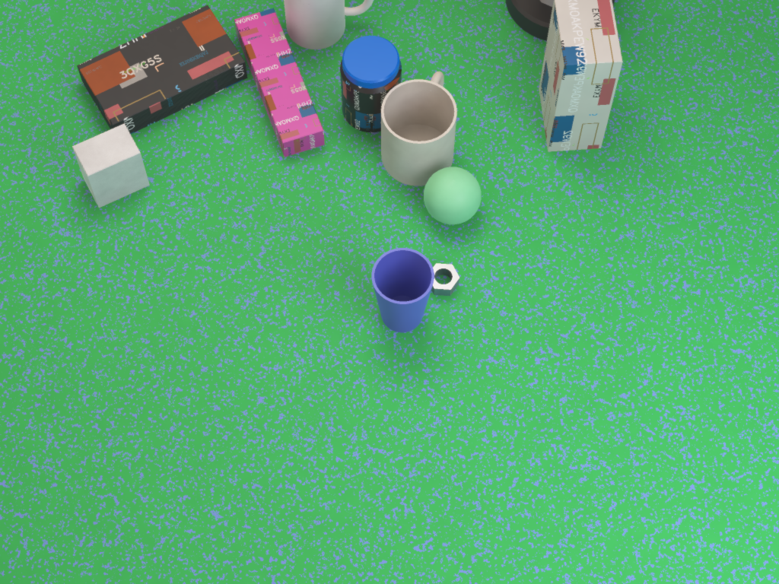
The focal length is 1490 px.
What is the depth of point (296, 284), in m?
1.703
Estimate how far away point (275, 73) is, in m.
1.789
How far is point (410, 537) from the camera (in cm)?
157.3
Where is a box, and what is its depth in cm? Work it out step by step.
Location: (279, 82)
Opposite edges: (258, 90), (300, 74)
Span in the image = sqrt((300 - 258)**2 + (90 - 74)**2) = 45 px
Physical span ~ 5.4 cm
Depth = focal length * physical span / span in the image = 1490 * 5.4 / 45 = 178.8 cm
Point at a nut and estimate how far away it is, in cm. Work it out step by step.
Location: (448, 287)
Opposite edges: (444, 295), (446, 264)
Span in the image = sqrt((446 - 444)**2 + (295 - 264)**2) = 31 px
Physical span ~ 3.7 cm
Depth = focal length * physical span / span in the image = 1490 * 3.7 / 31 = 177.8 cm
